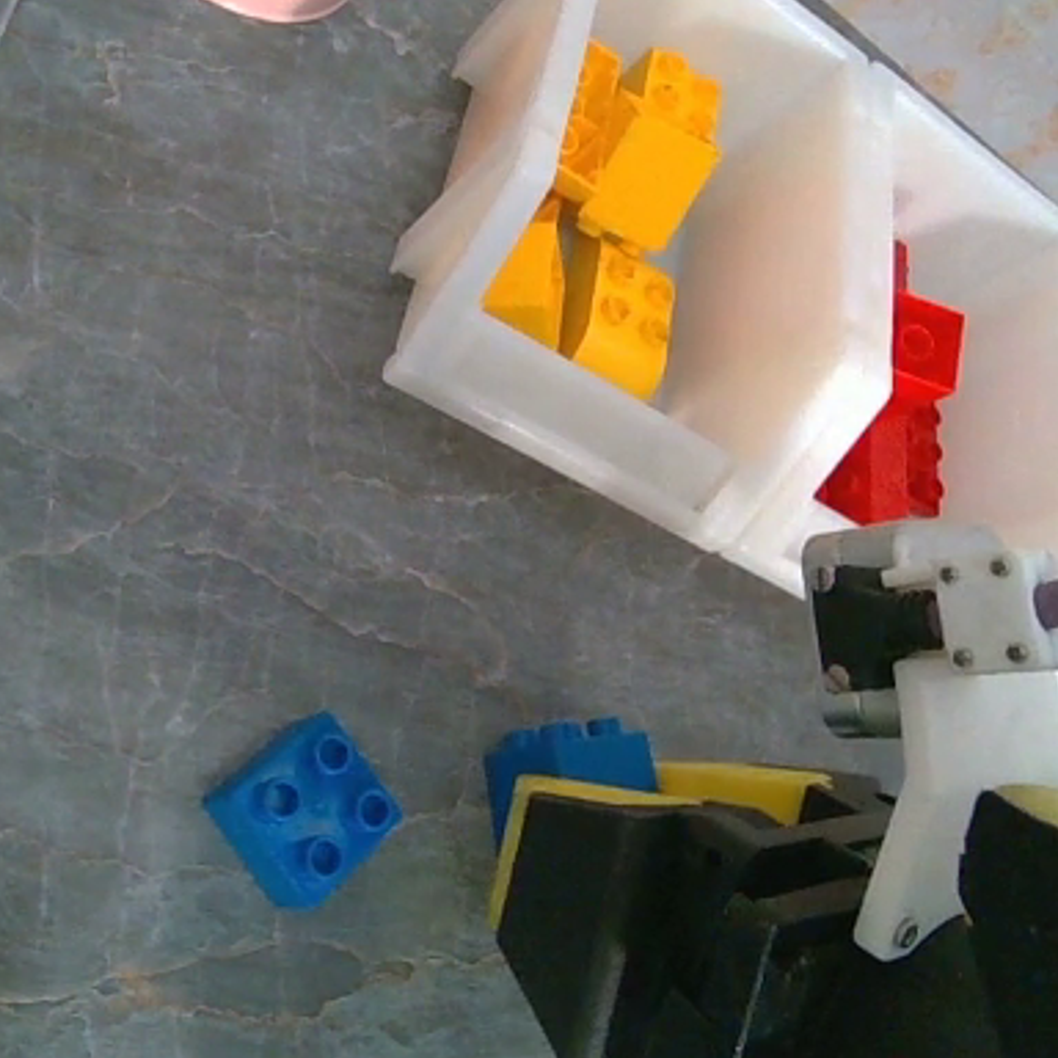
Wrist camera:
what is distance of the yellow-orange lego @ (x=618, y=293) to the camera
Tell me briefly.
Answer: Approximately 13.9 inches.
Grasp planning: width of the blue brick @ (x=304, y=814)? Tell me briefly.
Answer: Around 1.4 inches across.
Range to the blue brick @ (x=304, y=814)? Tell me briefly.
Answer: Around 9.6 inches.
